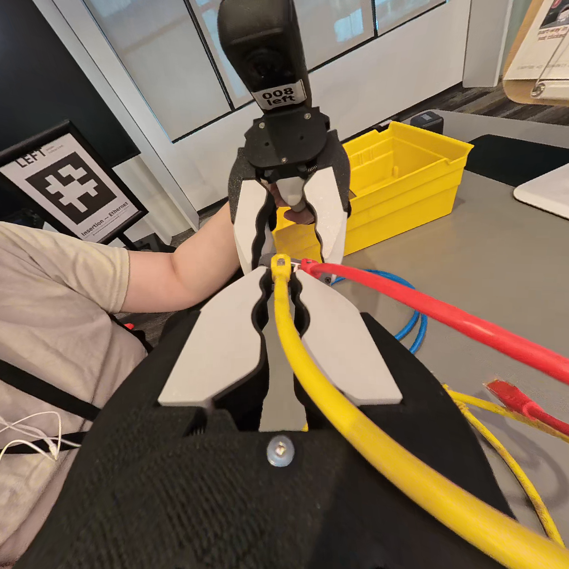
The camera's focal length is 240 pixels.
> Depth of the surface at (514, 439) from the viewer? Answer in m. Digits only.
0.190
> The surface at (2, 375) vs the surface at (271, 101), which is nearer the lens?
surface at (271, 101)
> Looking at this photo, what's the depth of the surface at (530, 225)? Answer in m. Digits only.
0.316
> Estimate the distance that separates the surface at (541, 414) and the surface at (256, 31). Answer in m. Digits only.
0.259
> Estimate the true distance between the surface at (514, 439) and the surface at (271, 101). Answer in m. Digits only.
0.334
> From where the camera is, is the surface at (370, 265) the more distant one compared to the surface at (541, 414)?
yes
